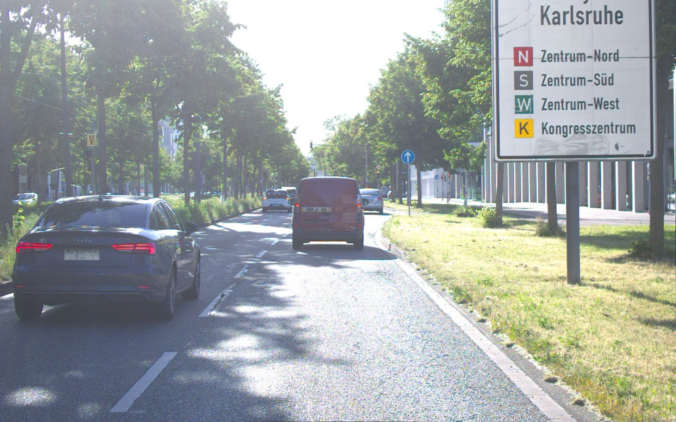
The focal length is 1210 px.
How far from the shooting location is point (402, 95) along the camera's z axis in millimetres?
79359

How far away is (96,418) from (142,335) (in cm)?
429

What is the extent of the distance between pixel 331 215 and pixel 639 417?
2069 cm

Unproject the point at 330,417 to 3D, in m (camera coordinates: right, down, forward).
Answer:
(-0.04, 1.46, 8.41)

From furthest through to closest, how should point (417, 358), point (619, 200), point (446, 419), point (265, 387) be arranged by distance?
point (619, 200), point (417, 358), point (265, 387), point (446, 419)

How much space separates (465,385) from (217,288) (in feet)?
30.7

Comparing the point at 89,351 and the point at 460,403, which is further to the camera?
the point at 89,351

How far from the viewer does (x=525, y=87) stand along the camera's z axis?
17607 mm

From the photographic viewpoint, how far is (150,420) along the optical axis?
817cm

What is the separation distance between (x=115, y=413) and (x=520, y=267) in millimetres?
13644

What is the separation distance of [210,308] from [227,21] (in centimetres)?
2797

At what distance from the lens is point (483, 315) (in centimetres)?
1431

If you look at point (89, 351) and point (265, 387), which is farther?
point (89, 351)

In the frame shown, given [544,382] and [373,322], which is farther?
[373,322]

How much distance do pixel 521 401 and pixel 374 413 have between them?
48.8 inches

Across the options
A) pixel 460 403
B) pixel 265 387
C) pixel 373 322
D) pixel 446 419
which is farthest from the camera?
pixel 373 322

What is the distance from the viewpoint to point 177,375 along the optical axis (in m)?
10.0

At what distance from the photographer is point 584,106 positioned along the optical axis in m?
17.6

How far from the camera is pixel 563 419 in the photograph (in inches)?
325

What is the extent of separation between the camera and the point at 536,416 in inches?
330

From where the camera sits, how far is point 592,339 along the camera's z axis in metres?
11.5

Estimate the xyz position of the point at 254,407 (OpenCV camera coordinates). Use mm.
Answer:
(-586, 1429, 8633)

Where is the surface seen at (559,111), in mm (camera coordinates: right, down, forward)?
(3264, -1386, 17599)
